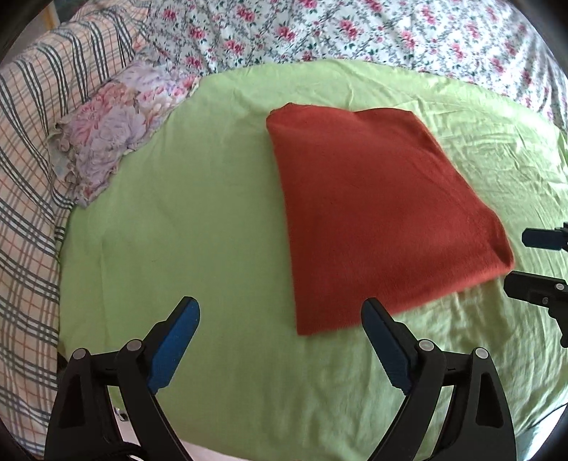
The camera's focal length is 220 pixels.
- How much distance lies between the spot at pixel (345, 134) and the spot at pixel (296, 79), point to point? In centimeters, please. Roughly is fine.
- 26 cm
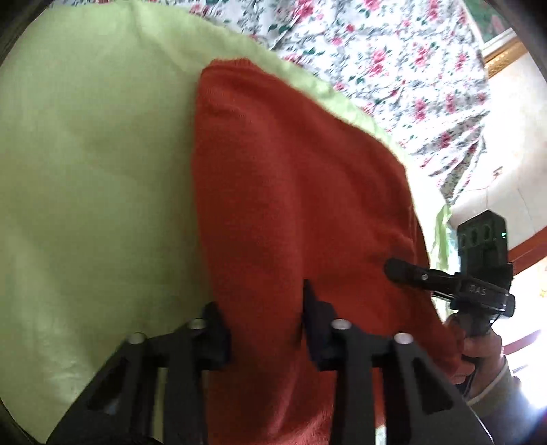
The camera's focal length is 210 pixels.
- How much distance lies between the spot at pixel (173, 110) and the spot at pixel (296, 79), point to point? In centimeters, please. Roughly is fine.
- 16 cm
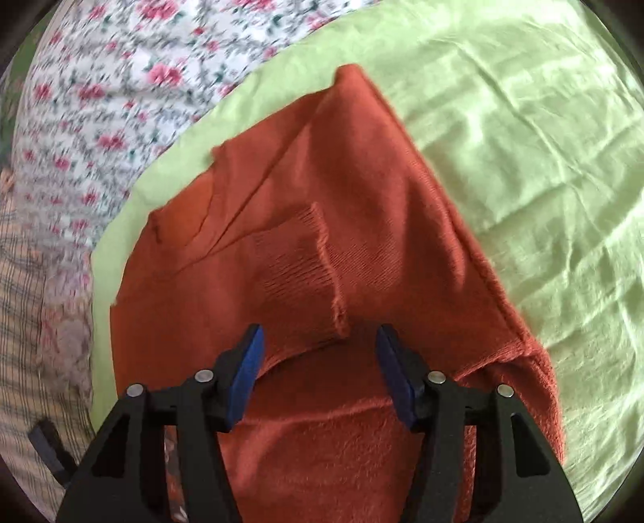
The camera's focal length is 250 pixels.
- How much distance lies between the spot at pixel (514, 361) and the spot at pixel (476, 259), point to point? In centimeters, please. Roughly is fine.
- 5 cm
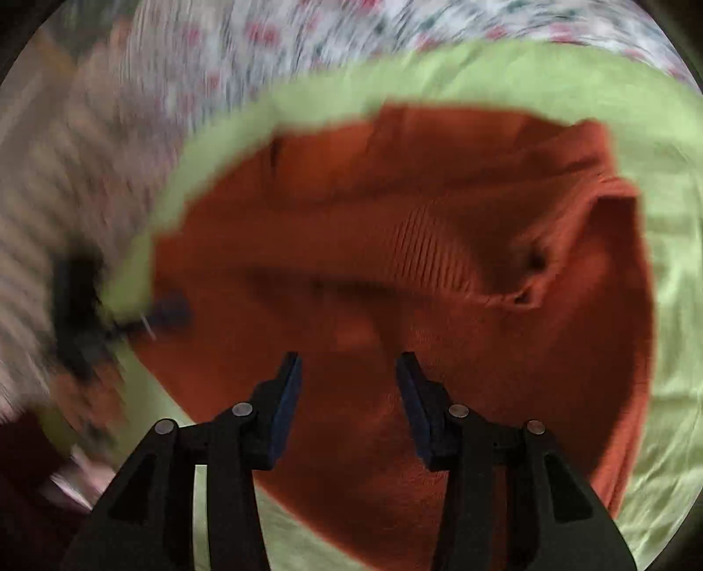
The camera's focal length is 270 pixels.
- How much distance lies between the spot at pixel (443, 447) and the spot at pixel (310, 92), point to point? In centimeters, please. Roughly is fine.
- 40 cm
